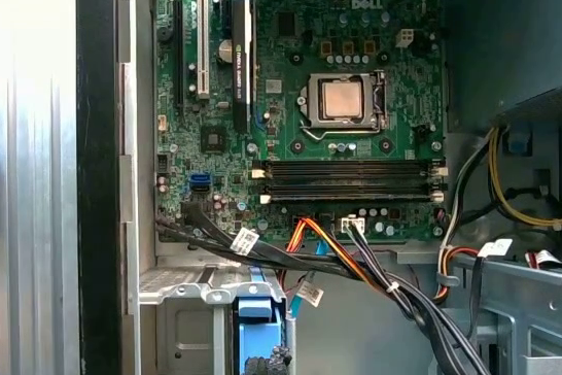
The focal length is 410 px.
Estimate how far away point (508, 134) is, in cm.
35.2
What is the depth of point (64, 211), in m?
0.359
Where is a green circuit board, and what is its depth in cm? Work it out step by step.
Pixel: (310, 30)
Endpoints: (156, 102), (442, 102)
Size in the image = 442 - 156 = 286 px
Real size ≈ 24.3 cm
Distance from the camera = focal length · real size / size in the image = 410 · 24.3 / 286 = 34.8 cm
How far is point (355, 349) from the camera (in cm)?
36.4
